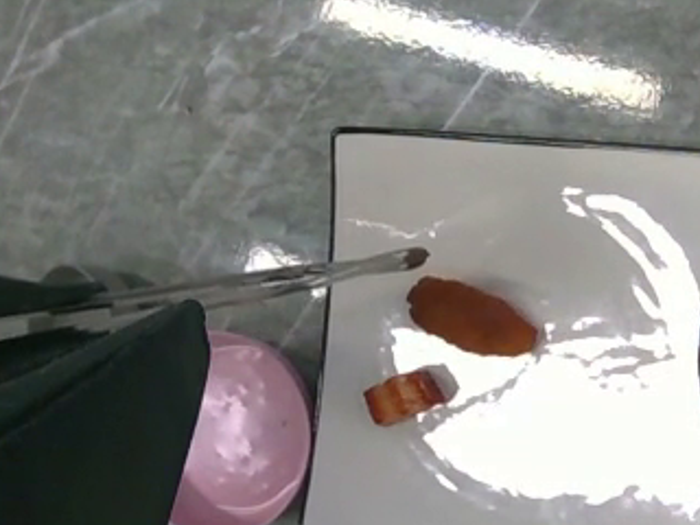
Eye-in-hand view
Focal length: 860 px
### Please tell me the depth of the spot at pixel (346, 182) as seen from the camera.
447 mm

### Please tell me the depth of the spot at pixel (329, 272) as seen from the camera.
451 mm

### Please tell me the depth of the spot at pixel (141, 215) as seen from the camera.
552 mm

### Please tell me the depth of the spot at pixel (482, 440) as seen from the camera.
425 mm

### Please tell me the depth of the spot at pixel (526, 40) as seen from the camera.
418 mm

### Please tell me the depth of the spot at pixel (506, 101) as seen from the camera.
425 mm

